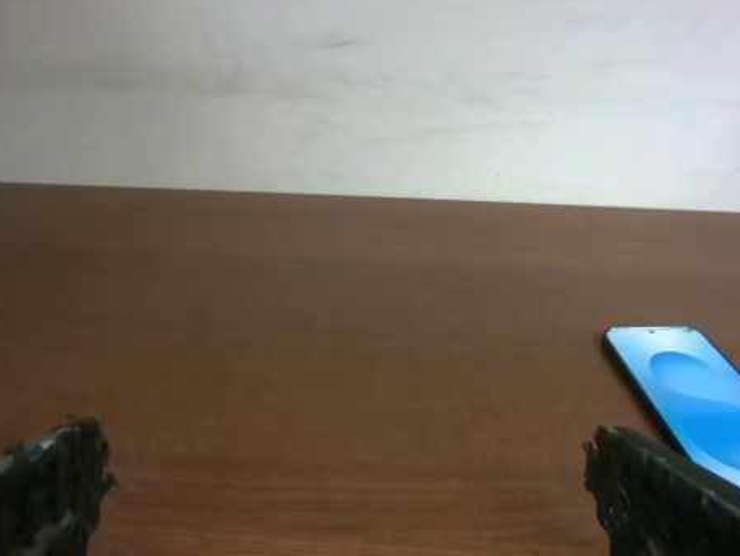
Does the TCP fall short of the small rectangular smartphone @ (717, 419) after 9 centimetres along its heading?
yep

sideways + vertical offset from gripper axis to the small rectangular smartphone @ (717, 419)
right by 22.4 centimetres, then down by 15.8 centimetres

